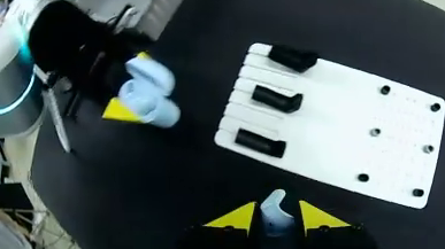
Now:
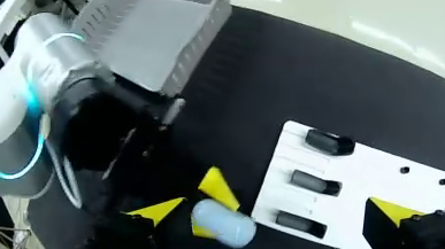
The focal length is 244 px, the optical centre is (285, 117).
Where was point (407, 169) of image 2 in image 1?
[388, 89]
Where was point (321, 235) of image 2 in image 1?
[280, 155]
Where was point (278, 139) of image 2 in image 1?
[244, 61]
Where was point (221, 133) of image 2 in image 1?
[192, 62]
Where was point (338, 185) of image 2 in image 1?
[299, 97]
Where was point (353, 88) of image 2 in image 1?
[324, 12]
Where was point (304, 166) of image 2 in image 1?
[267, 85]
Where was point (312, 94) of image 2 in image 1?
[280, 19]
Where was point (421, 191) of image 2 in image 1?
[407, 115]
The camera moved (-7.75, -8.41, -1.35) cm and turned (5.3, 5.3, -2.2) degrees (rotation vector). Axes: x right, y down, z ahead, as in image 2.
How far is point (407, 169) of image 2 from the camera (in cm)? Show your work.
Same point in image 1: (388, 89)
Lens distortion: too large to triangulate
Depth ≈ 33.5 cm
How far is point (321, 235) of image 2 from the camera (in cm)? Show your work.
Same point in image 1: (280, 155)
Lens distortion: too large to triangulate
Depth ≈ 27.9 cm
